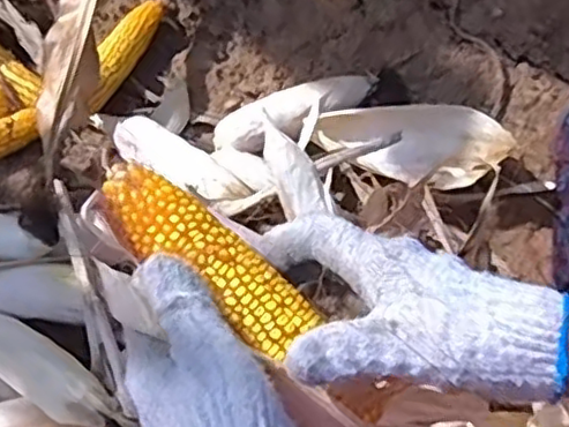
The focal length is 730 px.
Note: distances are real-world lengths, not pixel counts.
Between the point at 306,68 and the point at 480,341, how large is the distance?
622 mm

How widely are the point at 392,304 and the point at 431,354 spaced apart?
0.029 meters

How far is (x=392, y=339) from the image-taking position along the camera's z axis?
1.141 feet

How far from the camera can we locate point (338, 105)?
850 millimetres

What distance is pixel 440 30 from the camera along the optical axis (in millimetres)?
886

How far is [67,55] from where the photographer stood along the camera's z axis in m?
0.791

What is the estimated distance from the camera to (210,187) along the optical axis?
778mm

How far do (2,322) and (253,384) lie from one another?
0.468 metres

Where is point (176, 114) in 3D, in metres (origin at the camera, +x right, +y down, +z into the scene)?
(-0.136, -0.123, 0.893)

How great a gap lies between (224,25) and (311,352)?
665 mm

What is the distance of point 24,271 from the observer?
0.727 meters

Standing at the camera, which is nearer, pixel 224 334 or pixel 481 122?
pixel 224 334

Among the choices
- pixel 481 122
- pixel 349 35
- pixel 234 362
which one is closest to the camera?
pixel 234 362

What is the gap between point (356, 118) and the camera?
0.835 meters

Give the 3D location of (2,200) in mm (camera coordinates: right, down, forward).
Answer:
(-321, -15, 803)

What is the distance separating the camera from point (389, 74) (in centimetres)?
89.0

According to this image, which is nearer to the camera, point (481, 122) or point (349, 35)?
point (481, 122)

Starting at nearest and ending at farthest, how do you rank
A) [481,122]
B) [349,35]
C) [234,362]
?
[234,362], [481,122], [349,35]

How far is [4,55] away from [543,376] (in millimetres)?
737

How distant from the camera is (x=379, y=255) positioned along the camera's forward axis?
0.369m

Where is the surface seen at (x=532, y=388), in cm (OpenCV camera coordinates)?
(11.0, 7.8, 34.7)

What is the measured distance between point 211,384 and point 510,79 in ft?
2.167

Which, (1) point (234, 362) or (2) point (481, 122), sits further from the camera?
(2) point (481, 122)
